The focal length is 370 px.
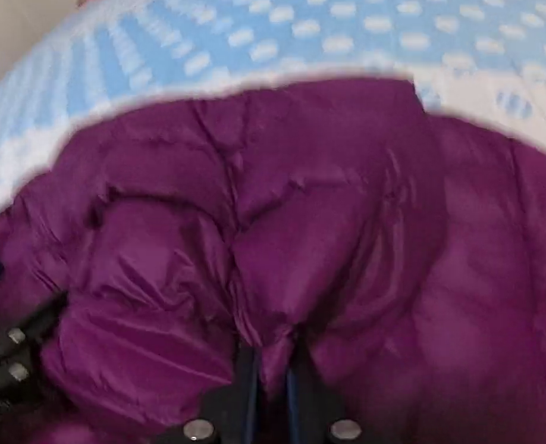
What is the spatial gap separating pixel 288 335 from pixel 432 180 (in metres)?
0.10

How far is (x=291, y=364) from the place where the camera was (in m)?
0.10

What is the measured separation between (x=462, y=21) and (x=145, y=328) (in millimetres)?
380

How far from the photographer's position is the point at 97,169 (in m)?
0.18

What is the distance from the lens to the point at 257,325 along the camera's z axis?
0.377ft

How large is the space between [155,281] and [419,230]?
103mm

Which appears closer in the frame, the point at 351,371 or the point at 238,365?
the point at 238,365

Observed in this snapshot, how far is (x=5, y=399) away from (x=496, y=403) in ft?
0.62

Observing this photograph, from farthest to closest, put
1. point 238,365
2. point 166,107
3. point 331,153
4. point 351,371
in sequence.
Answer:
point 166,107 > point 331,153 > point 351,371 > point 238,365

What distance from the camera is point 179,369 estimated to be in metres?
0.11

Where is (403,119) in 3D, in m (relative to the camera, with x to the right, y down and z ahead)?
(0.060, -0.048, 0.157)

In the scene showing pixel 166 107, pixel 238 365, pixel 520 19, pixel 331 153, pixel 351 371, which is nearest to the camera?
pixel 238 365

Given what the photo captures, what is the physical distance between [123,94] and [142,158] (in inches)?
9.51

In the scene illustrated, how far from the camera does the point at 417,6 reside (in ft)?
1.07

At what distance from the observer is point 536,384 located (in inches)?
3.87

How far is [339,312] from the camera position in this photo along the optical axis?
0.12 metres

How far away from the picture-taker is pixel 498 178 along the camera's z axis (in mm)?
156

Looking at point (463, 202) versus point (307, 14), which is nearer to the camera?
point (463, 202)

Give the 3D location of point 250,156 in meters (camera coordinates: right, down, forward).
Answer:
(-0.010, -0.030, 0.163)

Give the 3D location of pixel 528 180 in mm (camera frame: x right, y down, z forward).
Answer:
(127, -25, 150)

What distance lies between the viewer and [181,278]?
0.13 meters

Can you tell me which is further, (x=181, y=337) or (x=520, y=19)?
(x=520, y=19)

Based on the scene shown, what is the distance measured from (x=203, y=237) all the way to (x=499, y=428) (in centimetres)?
13.1
